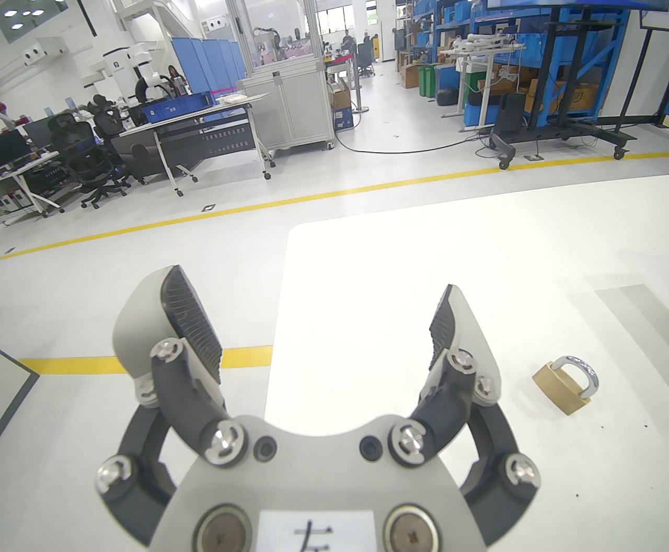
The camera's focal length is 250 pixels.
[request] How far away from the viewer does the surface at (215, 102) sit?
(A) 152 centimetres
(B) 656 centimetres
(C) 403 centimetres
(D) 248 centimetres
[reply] (D) 248 centimetres
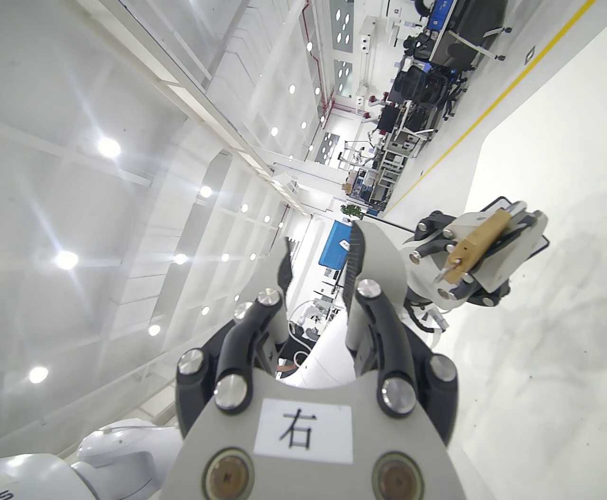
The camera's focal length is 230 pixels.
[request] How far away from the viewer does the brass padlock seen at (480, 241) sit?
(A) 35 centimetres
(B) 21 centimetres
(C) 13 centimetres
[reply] (C) 13 centimetres
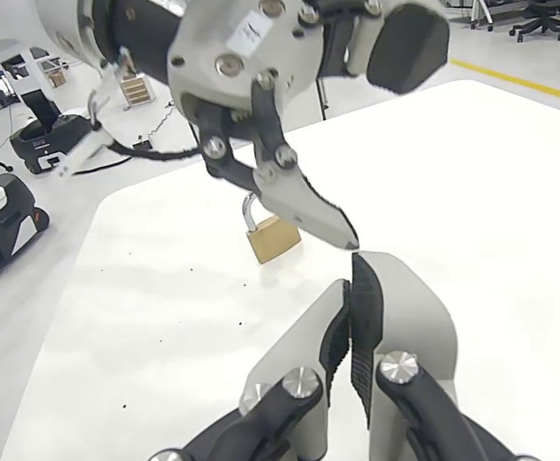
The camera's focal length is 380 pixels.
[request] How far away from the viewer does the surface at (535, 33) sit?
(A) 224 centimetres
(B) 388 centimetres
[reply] (B) 388 centimetres
